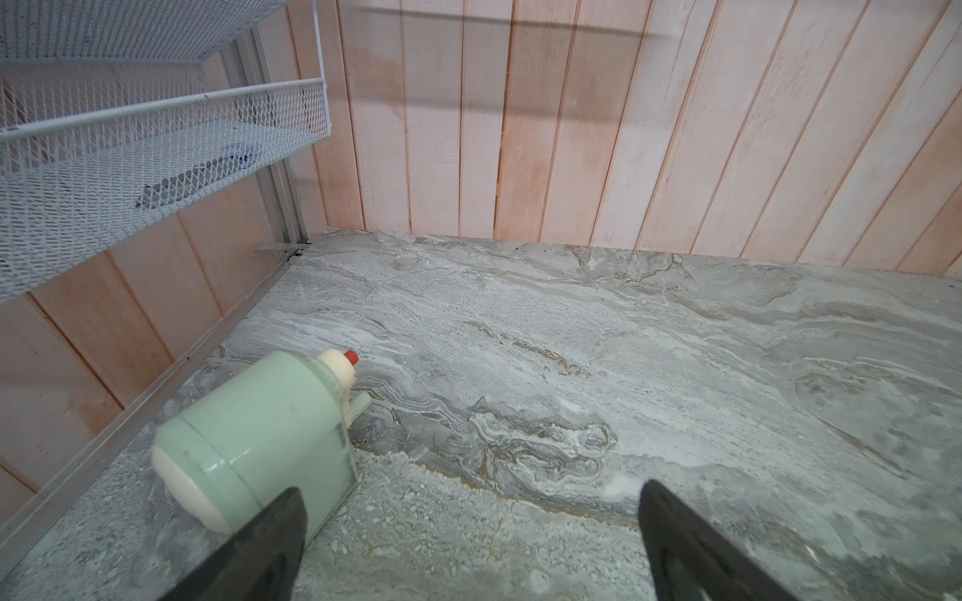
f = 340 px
Q1. Straight-line distance, gripper fingertips to the pale green bottle (cm)? Answer in JSON.
A1. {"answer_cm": 9.8}

